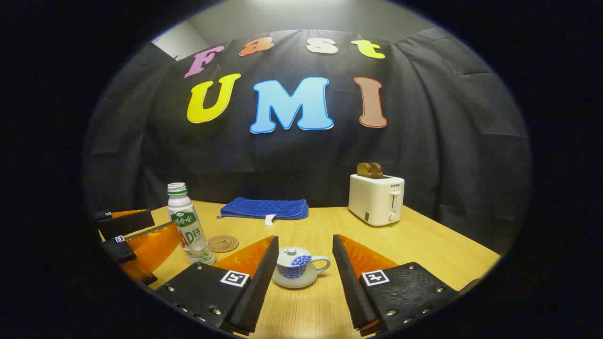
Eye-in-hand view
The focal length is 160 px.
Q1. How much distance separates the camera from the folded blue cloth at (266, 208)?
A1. ~54.1 centimetres

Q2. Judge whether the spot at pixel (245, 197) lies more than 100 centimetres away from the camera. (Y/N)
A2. N

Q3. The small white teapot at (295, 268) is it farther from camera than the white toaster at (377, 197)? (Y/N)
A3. N

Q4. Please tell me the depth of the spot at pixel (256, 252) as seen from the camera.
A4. ~10.5 centimetres

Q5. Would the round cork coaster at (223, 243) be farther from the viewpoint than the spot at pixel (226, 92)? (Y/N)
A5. N

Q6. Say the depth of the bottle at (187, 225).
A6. ~17.3 centimetres

